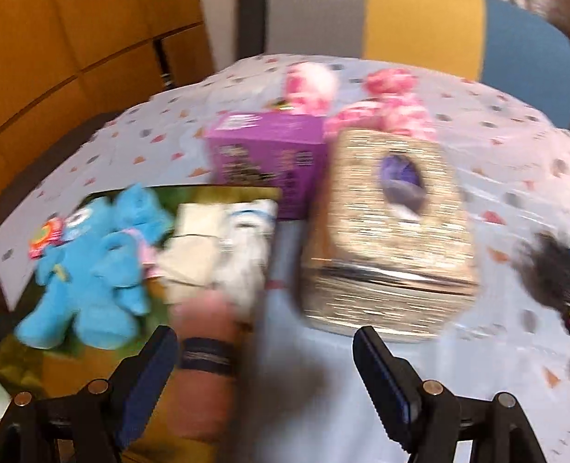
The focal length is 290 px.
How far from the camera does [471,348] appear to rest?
20.6cm

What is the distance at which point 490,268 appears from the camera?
0.854 feet

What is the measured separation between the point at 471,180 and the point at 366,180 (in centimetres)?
27.9

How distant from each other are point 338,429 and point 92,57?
123.9 centimetres

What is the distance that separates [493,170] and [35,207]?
0.876 m

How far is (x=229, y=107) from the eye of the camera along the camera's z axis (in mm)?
542

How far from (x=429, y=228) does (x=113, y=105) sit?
118.7cm

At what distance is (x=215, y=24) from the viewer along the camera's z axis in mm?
1161

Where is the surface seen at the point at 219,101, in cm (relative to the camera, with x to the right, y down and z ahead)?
(-14.0, -28.9, 56.7)

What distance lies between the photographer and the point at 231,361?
0.191 m

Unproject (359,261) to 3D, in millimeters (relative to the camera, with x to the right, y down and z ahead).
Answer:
(43, 17, 159)

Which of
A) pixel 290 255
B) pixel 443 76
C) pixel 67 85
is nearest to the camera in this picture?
pixel 290 255

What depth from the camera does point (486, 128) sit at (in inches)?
17.65

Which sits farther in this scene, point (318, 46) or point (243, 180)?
point (318, 46)

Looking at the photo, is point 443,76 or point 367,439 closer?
point 367,439

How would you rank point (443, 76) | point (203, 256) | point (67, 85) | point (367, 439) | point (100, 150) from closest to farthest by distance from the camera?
point (367, 439) → point (203, 256) → point (100, 150) → point (443, 76) → point (67, 85)

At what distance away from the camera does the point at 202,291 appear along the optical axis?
0.218 metres

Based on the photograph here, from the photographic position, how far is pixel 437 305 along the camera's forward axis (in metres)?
0.160

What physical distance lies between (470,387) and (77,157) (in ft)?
2.723

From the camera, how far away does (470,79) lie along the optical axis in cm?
63.0

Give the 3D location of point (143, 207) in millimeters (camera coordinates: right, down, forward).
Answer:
(-147, -26, 269)

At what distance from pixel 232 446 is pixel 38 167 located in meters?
0.857

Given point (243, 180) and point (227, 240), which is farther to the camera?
point (243, 180)
